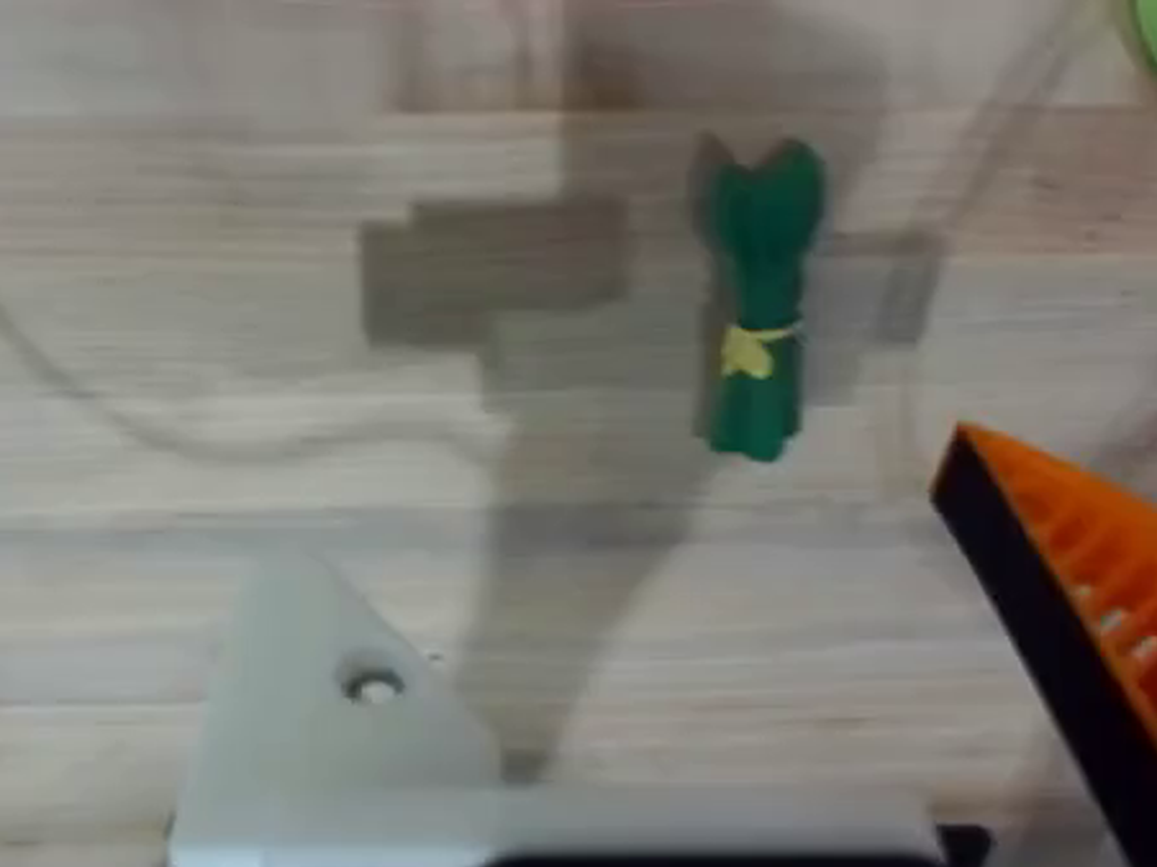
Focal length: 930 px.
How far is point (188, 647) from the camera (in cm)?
35.2
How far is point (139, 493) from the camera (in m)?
0.329
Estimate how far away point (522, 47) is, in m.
0.281
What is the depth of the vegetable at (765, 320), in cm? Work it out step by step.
Real span ~ 9.2 cm
Edge pixels: (765, 162), (765, 460)
Span in pixels = 460 - 162 = 298 px
Distance from the camera = focal length * real span / span in pixels = 930 * 9.2 / 298 = 28.7 cm
